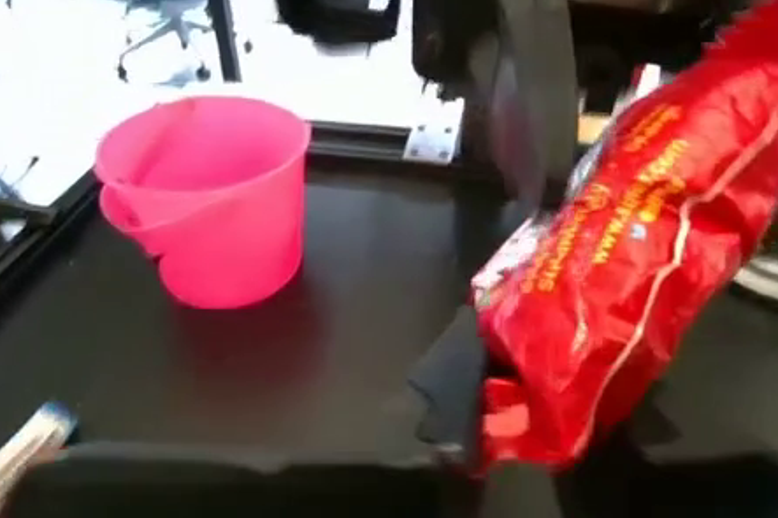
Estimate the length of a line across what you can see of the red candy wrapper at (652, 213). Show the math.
Real size ≈ 2.3 cm
Edges: (595, 167), (730, 276)
Size in the image = √((730 − 595)² + (276 − 167)²) = 174 px
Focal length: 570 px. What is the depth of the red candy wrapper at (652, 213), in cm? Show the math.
Distance = focal length × real size ÷ size in the image = 570 × 2.3 ÷ 174 = 7.5 cm
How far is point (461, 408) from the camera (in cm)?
6.5
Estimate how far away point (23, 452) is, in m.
0.309
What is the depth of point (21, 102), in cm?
242.0
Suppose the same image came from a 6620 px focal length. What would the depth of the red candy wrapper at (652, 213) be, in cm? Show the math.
Distance = focal length × real size ÷ size in the image = 6620 × 2.3 ÷ 174 = 87.5 cm
